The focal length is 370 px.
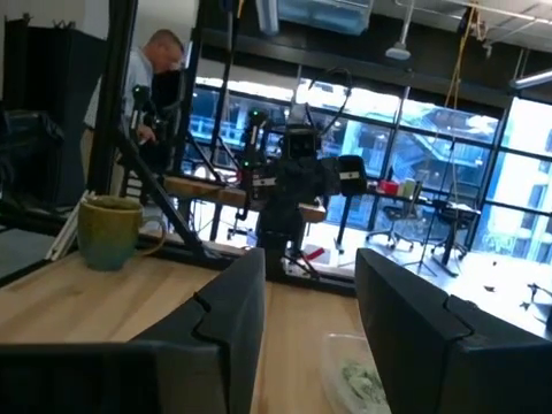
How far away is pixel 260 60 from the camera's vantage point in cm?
458.3

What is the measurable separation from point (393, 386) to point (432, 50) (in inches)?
204.88

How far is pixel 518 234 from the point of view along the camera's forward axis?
15.119 feet

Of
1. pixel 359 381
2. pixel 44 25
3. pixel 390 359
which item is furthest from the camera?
pixel 44 25

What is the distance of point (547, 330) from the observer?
3.230 metres

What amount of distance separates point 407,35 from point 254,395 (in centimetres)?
497.5

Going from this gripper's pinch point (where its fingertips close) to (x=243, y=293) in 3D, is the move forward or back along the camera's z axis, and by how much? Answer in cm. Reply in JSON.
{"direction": "back", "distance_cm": 3.3}

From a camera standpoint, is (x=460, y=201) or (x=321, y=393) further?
(x=460, y=201)

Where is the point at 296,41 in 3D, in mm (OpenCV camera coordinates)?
(249, -2017, 4552)

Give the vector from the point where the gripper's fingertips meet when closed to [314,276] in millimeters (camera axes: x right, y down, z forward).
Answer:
(66, 124, 657)

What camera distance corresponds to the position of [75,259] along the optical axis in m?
0.665

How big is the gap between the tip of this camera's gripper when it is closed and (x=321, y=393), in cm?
37.9

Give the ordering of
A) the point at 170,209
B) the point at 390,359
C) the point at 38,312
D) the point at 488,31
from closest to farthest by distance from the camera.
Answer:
the point at 390,359 < the point at 38,312 < the point at 170,209 < the point at 488,31

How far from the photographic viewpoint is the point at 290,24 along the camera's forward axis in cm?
453.2

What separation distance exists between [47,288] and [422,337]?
0.600 meters

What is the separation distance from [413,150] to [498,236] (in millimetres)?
1531

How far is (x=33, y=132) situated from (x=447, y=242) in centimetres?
437.0

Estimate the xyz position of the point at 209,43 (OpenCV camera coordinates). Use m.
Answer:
(-0.706, -1.759, 4.012)

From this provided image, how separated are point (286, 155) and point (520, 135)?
196.37 inches

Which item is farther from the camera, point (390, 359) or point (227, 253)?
point (227, 253)

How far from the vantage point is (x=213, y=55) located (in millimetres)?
4050

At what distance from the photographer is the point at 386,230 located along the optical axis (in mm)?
4379

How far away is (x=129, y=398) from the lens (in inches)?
1.46

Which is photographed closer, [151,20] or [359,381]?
[359,381]

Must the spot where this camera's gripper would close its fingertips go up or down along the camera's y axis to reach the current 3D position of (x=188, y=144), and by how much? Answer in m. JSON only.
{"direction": "up", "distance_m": 0.432}

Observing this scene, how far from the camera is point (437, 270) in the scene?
156.93 inches

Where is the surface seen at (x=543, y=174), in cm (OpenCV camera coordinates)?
(329.8, -40.5, 451.0)
